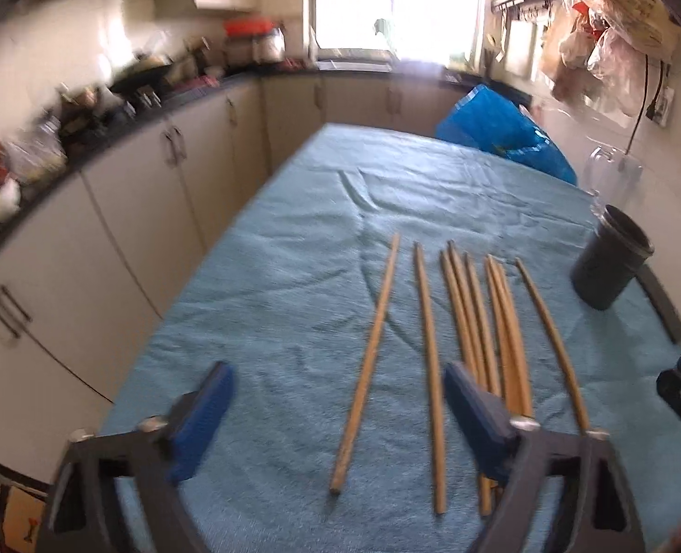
camera to the blue plastic bag at (500,133) distance pls
I need it in cm.
69.4

Point to the blue tablecloth, then give the depth in cm.
(295,272), 25.3 centimeters

